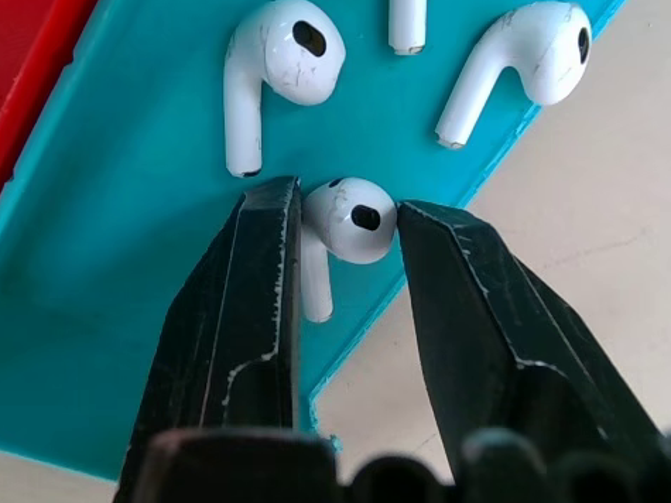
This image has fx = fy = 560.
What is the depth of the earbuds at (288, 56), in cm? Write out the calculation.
Physical size: about 2.3 cm
Edges: (225, 122), (327, 16)
Size in pixels = sqrt((327 - 225)^2 + (122 - 16)^2) = 147 px
Distance from the camera = focal length * physical size / size in pixels = 560 * 2.3 / 147 = 8.8 cm
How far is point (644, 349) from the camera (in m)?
0.129
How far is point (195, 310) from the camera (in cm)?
6.4
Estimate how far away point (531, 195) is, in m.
0.109
